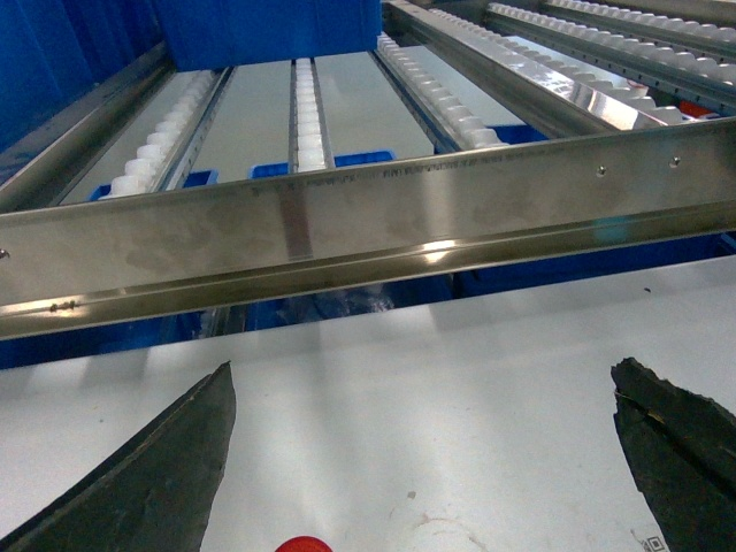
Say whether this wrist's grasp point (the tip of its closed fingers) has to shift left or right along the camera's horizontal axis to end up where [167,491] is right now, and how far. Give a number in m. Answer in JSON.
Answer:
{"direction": "left", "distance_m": 0.043}

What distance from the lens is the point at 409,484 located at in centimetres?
32.7

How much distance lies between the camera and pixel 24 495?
1.102 ft

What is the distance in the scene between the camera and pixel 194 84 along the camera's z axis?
2.092 ft

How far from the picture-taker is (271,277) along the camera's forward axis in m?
0.341

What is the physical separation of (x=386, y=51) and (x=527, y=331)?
531 millimetres

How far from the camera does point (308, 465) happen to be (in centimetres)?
34.0

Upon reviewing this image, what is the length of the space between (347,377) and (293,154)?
0.648 feet

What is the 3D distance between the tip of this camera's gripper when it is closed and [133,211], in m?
0.251

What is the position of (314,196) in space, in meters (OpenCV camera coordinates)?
(-0.040, -0.058, 0.297)

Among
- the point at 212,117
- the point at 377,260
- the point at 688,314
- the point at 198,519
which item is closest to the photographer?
the point at 198,519

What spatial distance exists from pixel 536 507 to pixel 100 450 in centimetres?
32.2

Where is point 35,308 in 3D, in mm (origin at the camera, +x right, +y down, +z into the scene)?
(-237, 15, 322)

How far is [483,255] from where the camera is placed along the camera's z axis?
35.1 centimetres

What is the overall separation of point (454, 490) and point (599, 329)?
0.654ft

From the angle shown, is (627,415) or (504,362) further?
(504,362)

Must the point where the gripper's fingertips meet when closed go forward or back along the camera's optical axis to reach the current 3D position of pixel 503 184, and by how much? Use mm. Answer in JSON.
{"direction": "forward", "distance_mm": 214}

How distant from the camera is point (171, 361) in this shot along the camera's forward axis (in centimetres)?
41.0

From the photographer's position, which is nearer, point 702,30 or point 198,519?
point 198,519

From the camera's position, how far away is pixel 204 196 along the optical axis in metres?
0.285

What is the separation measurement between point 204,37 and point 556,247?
0.596 metres

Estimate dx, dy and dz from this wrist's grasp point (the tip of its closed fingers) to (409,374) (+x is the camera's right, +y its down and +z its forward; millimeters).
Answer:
(18, 50, 290)

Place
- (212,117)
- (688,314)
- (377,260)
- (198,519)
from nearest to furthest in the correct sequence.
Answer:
1. (198,519)
2. (377,260)
3. (688,314)
4. (212,117)

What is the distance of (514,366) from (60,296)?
1.128 ft

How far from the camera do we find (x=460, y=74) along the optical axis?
65.2 centimetres

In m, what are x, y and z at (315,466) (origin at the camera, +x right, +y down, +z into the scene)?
(-0.045, 0.130, 0.339)
